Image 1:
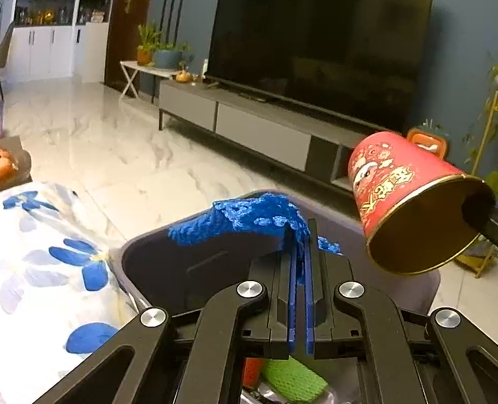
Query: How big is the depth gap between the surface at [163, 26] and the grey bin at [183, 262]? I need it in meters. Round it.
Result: 2.3
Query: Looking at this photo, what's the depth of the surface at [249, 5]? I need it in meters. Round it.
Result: 1.7
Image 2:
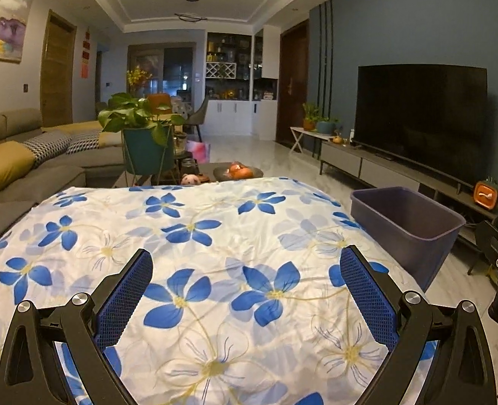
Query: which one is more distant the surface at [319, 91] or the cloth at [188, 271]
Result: surface at [319, 91]
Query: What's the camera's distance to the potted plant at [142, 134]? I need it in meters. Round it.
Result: 0.6
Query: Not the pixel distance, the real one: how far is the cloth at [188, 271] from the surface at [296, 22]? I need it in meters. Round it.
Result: 4.5
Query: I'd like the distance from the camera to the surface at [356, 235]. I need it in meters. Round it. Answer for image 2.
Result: 0.4
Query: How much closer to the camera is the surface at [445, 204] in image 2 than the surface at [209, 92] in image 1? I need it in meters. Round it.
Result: 0.8
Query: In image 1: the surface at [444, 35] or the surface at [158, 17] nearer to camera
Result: surface at [444, 35]
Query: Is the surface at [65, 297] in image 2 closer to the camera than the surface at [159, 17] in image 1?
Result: Yes
